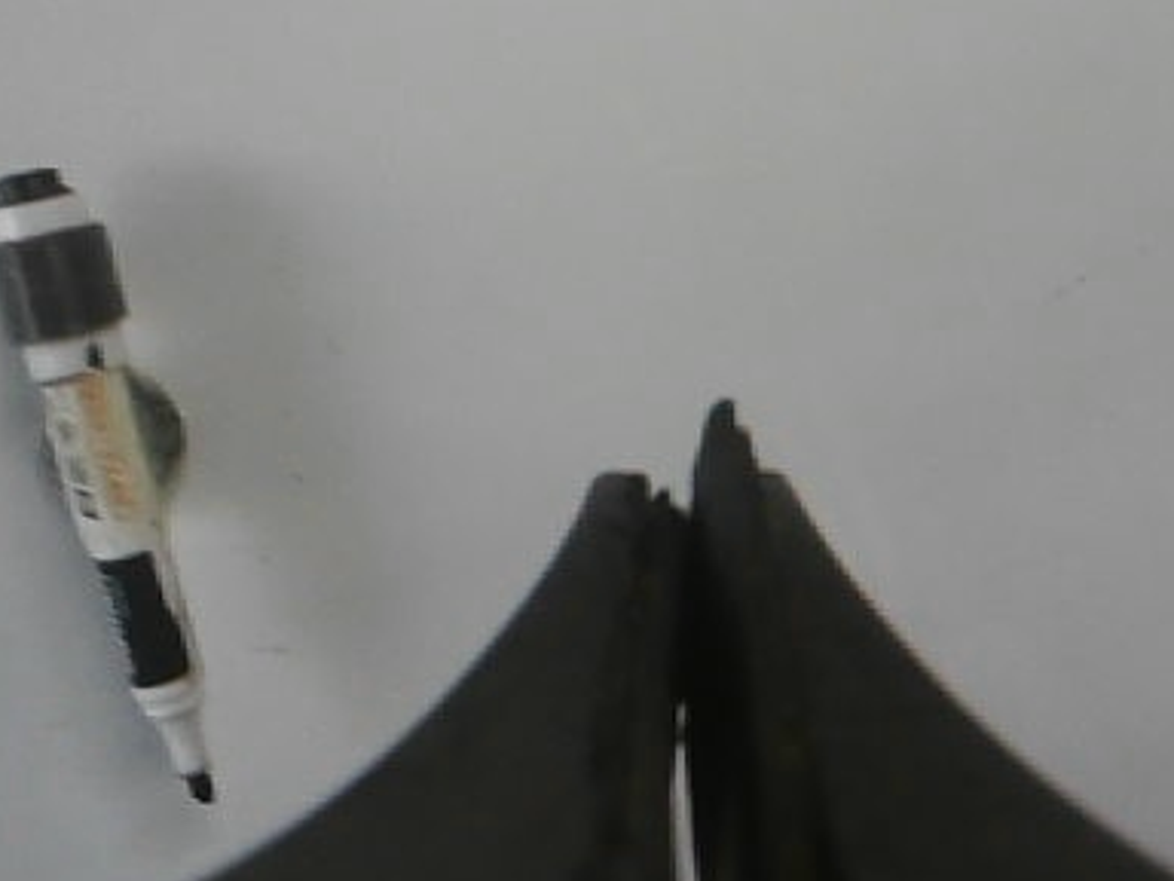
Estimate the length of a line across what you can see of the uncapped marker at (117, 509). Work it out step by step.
Physical span: about 14.1 cm
Edges: (27, 169), (194, 796)
Apparent span = sqrt((194 - 27)^2 + (796 - 169)^2) = 649 px
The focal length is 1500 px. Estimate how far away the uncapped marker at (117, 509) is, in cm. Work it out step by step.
Distance = focal length * physical span / apparent span = 1500 * 14.1 / 649 = 32.6 cm
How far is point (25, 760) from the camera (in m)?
0.343
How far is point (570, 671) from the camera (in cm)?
8.9
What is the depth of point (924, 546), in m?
0.396
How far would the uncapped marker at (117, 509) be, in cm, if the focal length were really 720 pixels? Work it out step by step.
Distance = focal length * physical span / apparent span = 720 * 14.1 / 649 = 15.6 cm
